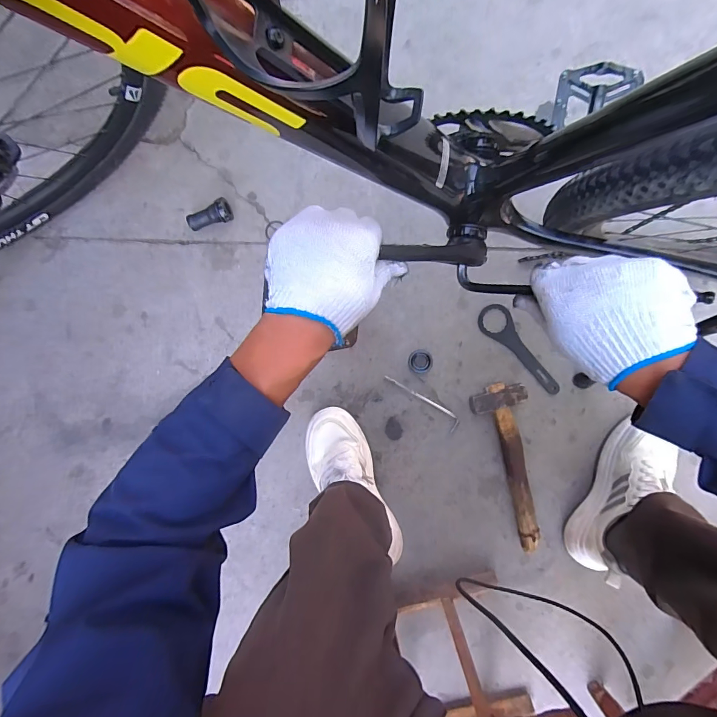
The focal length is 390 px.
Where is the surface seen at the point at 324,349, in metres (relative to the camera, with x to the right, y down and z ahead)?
(-0.028, -0.007, 0.321)

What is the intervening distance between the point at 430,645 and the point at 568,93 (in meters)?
0.896

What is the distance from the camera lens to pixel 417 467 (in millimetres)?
713

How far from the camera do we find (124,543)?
26.0 centimetres

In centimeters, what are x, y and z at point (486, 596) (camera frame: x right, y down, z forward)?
(22.9, 42.8, 69.7)

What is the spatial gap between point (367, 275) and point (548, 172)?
18.8 cm

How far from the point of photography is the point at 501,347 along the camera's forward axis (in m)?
0.702

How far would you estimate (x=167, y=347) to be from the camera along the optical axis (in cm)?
72.7

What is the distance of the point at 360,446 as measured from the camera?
2.167ft

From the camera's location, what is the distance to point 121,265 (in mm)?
718

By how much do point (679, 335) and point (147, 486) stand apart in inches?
15.82

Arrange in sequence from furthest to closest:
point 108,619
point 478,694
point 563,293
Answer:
point 478,694 > point 563,293 > point 108,619

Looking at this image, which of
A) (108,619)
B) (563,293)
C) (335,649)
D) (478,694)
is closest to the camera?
(108,619)

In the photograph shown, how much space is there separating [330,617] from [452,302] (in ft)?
1.781

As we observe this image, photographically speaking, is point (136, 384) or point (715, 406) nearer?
point (715, 406)

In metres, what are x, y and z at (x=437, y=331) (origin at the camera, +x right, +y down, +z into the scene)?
(0.144, -0.049, 0.706)

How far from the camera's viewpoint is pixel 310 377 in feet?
2.334

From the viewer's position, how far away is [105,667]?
0.666 ft

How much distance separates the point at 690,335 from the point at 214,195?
0.722m

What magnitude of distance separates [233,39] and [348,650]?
0.351 m

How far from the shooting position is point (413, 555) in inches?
27.90

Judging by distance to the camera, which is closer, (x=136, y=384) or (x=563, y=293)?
(x=563, y=293)

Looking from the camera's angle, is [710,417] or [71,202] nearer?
[710,417]
